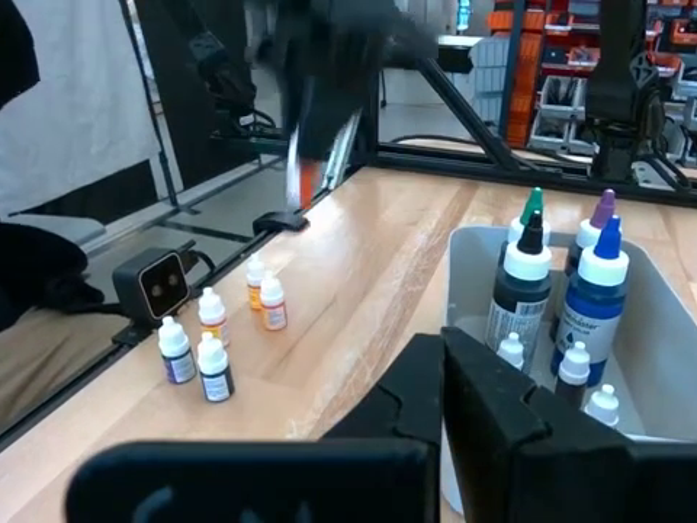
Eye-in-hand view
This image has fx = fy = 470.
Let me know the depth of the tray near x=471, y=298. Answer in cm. It's roughly 36.5 cm from the lens.
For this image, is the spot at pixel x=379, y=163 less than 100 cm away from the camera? yes
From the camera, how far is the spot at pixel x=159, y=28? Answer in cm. The spot at pixel x=159, y=28 sits about 248.6 cm away.
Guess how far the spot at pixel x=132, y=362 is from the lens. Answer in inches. Roughly 13.9 in from the viewpoint.
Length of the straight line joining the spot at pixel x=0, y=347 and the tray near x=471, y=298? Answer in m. Just about 0.619 m.
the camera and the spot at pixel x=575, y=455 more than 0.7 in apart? yes
